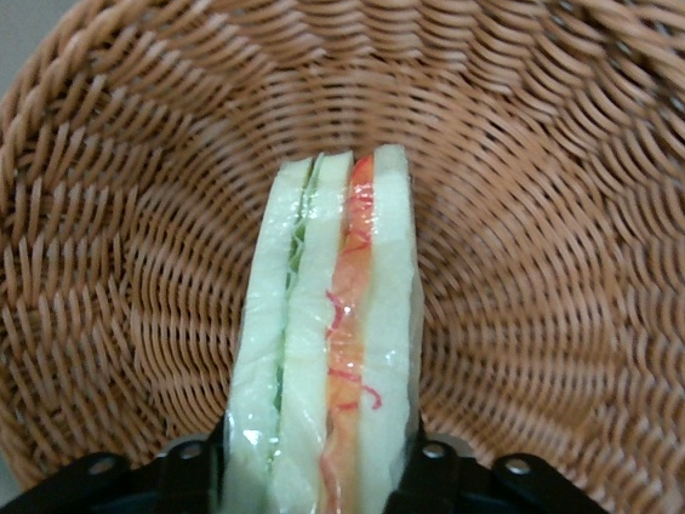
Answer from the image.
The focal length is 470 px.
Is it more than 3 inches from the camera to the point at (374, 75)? yep
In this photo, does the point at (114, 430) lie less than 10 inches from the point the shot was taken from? yep
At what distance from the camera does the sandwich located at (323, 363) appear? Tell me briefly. Roughly 4.8 inches from the viewpoint.
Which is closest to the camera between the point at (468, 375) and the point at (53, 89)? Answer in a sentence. The point at (53, 89) is closer.
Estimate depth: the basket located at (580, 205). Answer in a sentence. The basket located at (580, 205) sits about 7.0 inches away.
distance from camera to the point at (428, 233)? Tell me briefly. Around 7.3 inches.
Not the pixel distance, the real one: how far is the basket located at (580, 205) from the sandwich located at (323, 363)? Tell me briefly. Roughly 4.8 inches.
